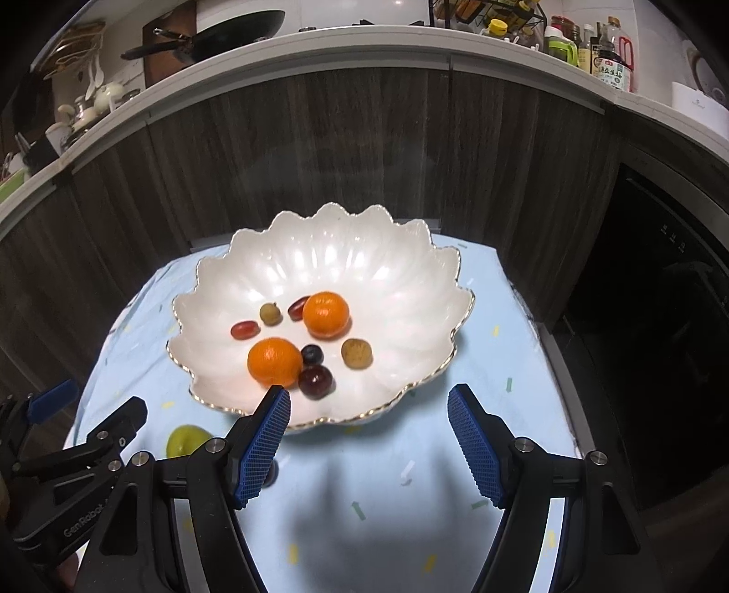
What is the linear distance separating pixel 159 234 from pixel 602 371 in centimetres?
114.4

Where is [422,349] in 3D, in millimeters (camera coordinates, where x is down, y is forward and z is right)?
(31, 242, 47)

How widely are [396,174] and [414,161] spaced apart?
0.138 feet

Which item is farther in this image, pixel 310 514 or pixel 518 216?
pixel 518 216

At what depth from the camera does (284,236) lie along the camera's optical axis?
34.1 centimetres

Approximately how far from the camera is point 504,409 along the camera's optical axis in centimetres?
21.4

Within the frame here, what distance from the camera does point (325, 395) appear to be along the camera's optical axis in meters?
0.231

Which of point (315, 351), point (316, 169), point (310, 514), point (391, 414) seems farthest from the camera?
point (316, 169)

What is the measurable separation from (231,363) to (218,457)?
0.673 ft

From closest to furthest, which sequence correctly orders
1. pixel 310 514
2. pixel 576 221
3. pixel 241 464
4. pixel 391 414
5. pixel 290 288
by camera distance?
pixel 241 464
pixel 310 514
pixel 391 414
pixel 290 288
pixel 576 221

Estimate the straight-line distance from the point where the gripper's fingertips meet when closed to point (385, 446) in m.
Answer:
0.103

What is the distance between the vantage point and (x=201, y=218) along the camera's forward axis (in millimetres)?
525

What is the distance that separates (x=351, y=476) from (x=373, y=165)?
1.594 feet

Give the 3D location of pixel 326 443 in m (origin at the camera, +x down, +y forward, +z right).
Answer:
(0.105, 0.210, -0.034)

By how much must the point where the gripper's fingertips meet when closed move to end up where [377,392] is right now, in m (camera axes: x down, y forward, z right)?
(0.027, 0.092, 0.006)

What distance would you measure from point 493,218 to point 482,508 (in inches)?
21.55

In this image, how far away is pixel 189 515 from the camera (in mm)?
154

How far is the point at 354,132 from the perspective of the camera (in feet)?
1.376

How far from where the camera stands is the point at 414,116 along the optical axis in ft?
1.297

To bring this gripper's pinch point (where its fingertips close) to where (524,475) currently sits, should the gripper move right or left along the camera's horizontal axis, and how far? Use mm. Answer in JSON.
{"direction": "right", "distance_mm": 41}

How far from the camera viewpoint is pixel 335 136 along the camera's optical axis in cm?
42.3

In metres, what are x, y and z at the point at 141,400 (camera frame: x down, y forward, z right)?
(0.052, 0.123, -0.138)

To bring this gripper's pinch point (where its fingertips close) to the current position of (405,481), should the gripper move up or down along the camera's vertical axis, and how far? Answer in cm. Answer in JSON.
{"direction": "down", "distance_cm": 8.9}

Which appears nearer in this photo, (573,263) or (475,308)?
(475,308)

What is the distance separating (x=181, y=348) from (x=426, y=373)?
0.206 metres

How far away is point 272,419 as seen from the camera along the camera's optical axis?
94 millimetres

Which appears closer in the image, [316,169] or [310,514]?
[310,514]
